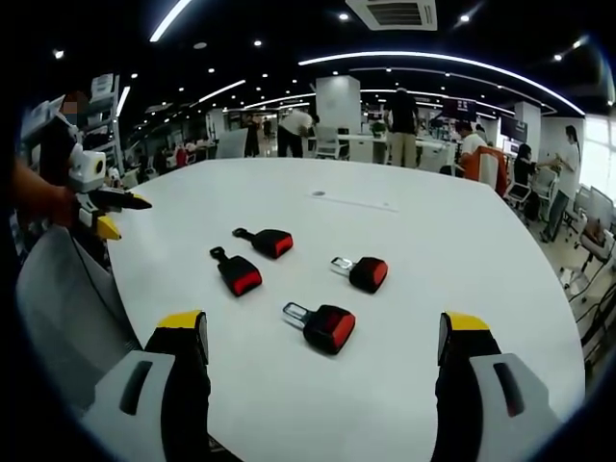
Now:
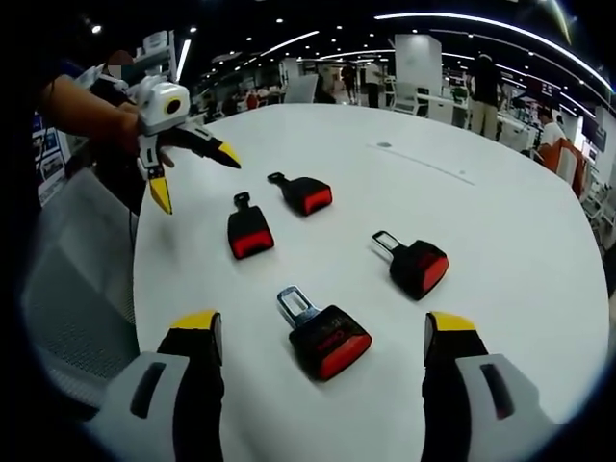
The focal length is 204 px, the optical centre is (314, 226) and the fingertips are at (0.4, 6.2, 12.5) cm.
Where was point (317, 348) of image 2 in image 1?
[325, 329]
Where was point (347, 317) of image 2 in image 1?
[336, 307]
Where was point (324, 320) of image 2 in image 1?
[323, 312]
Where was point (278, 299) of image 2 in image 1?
[284, 312]
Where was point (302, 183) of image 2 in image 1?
[266, 234]
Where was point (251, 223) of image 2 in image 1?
[241, 268]
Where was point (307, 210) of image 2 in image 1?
[277, 253]
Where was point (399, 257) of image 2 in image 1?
[353, 269]
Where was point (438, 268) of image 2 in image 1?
[380, 270]
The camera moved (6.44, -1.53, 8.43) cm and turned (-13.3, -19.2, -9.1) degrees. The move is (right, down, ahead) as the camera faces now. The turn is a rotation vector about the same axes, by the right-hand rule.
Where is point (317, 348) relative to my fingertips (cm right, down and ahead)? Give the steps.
Match in image 1: (325, 329)
Lens distortion: noticeable, but triangulation still works here
Without the rotation = (325, 329) rotated by (13.3, 19.2, 9.1) degrees = (380, 285)
Parallax in x = 380 − 317 = 63 px
Pixels from centre = 380 − 314 = 66 px
Depth = (focal length × move right − pixels from centre × move ahead) ÷ parallax = (204 × 6.44 − 66 × 8.43) ÷ 63 = (1313.76 − 556.38) ÷ 63 = 757.38 ÷ 63 = 12.0 cm
Right of the camera ≈ 0.2 cm
Down from the camera ≈ 8.3 cm
From the fingertips = (right, down, depth) − fingertips = (0.2, 8.3, 12.0) − (0.4, 6.2, 12.5) = (-0.2, 2.1, -0.5) cm
Between the fingers? no
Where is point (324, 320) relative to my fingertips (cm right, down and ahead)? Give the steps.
Match in image 1: (323, 312)
Lens distortion: small
Without the rotation = (323, 312) rotated by (13.3, 19.2, 9.1) degrees = (382, 269)
Parallax in x = 382 − 324 = 58 px
Pixels from centre = 382 − 314 = 68 px
Depth = (focal length × move right − pixels from centre × move ahead) ÷ parallax = (204 × 6.44 − 68 × 8.43) ÷ 58 = (1313.76 − 573.24) ÷ 58 = 740.52 ÷ 58 = 12.8 cm
Right of the camera ≈ 0.7 cm
Down from the camera ≈ 6.5 cm
From the fingertips = (right, down, depth) − fingertips = (0.7, 6.5, 12.8) − (0.4, 6.2, 12.5) = (0.3, 0.3, 0.3) cm
Between the fingers? yes
